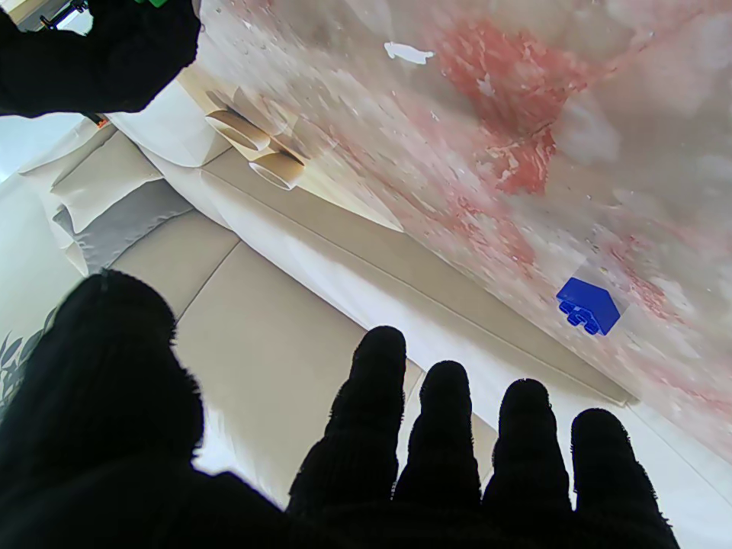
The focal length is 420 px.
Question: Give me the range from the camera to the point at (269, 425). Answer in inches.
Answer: approx. 20.7 inches

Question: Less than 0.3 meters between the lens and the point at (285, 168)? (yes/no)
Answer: no

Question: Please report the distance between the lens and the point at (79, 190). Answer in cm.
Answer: approx. 86.5 centimeters

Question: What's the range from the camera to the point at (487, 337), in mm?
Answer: approx. 469 millimeters

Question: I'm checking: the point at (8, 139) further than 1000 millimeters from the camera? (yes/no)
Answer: yes

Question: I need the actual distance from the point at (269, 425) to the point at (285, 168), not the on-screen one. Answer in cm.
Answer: approx. 38.9 centimeters

